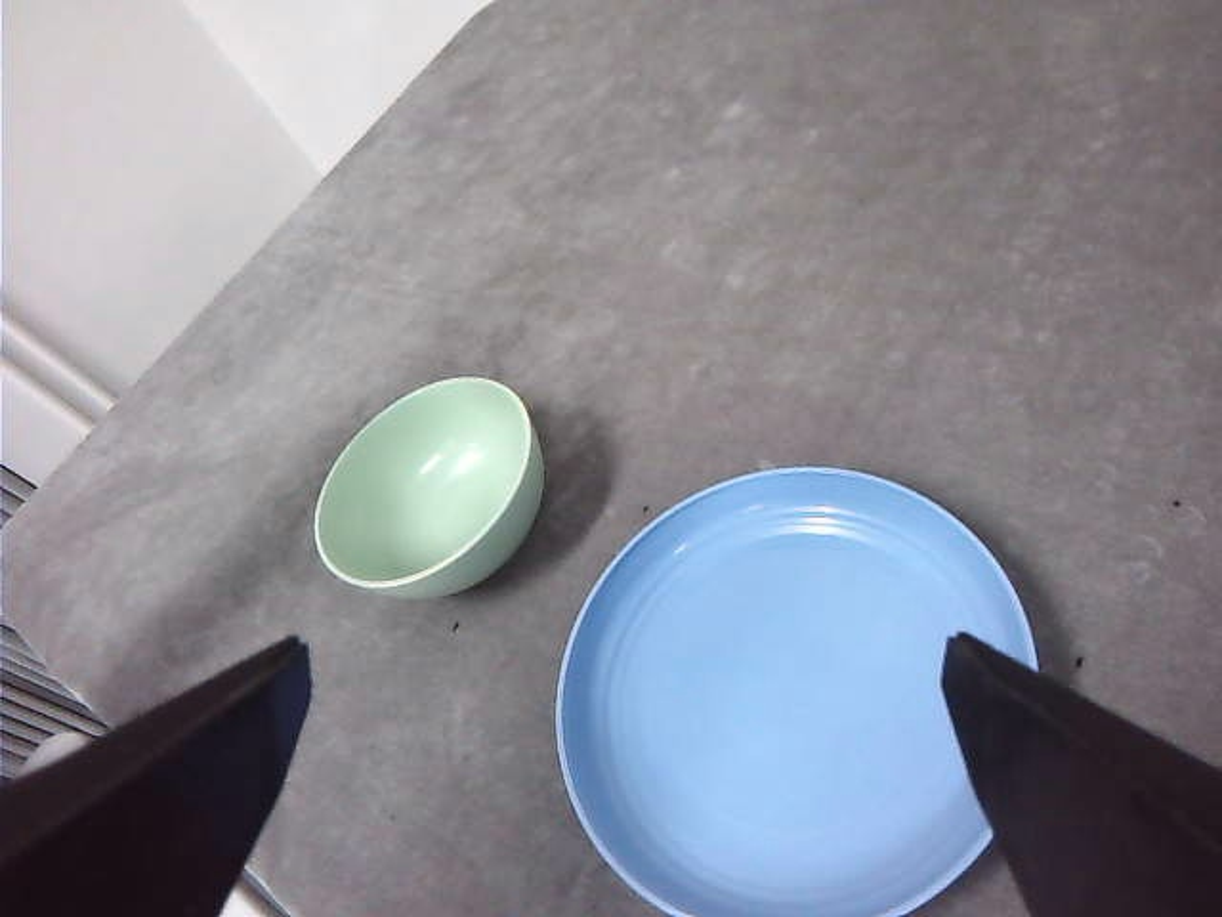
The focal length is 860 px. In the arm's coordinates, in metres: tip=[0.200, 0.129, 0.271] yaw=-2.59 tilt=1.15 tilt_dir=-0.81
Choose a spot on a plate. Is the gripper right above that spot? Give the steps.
Plate: pixel (793, 684)
Going straight down, the gripper lands: below the image
Error right in the image ≈ -0.032 m
Error up in the image ≈ 0.115 m
Image right, in the arm's axes = (cos(yaw), sin(yaw)) = (cos(-2.59), sin(-2.59)) = (-0.852, -0.524)
Image up, in the arm's axes = (-sin(yaw), cos(yaw)) = (0.524, -0.852)
Move = error right × image right + error up × image up = -0.032 × (-0.852, -0.524) + 0.115 × (0.524, -0.852) = (0.088, -0.081) m
New position = tip + move = (0.200, 0.129) + (0.088, -0.081) = (0.288, 0.048) m
Distance to move = √(0.088² + (-0.081)²) = 0.120 m
Lined up (within 0.02 m)? 0.120 ≥ 0.02, so no
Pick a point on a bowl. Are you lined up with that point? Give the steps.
Bowl: pixel (428, 486)
Going straight down, the gripper lands: below the image
Error right in the image ≈ -0.238 m
Error up in the image ≈ 0.284 m
Image right, in the arm's axes = (cos(yaw), sin(yaw)) = (cos(-2.59), sin(-2.59)) = (-0.852, -0.524)
Image up, in the arm's axes = (-sin(yaw), cos(yaw)) = (0.524, -0.852)
Move = error right × image right + error up × image up = -0.238 × (-0.852, -0.524) + 0.284 × (0.524, -0.852) = (0.352, -0.117) m
New position = tip + move = (0.200, 0.129) + (0.352, -0.117) = (0.552, 0.012) m
Distance to move = √(0.352² + (-0.117)²) = 0.371 m
Lined up (within 0.02 m)? 0.371 ≥ 0.02, so no
